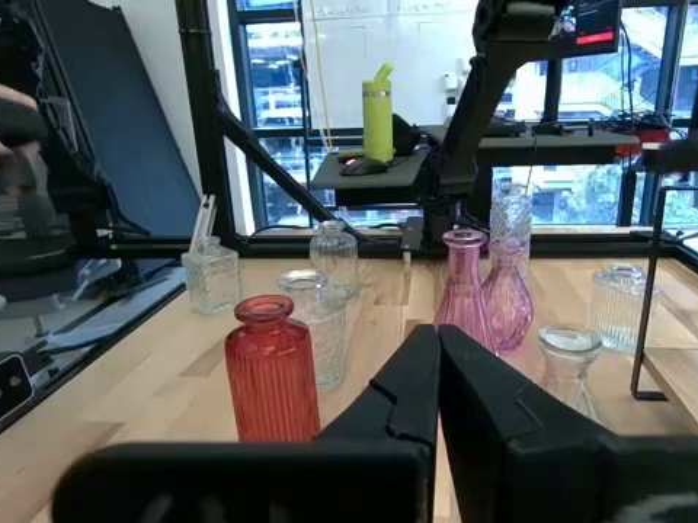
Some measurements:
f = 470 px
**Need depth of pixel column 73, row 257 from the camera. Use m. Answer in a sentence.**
Its depth is about 0.88 metres.

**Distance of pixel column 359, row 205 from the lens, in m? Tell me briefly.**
Depth: 1.06 metres.

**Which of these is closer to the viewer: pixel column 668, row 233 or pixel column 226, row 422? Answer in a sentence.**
Pretty sure it's pixel column 226, row 422.

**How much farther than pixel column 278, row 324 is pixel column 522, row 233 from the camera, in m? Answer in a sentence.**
I'd say 0.17 metres.

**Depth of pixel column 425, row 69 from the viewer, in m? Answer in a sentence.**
That's 3.00 metres.

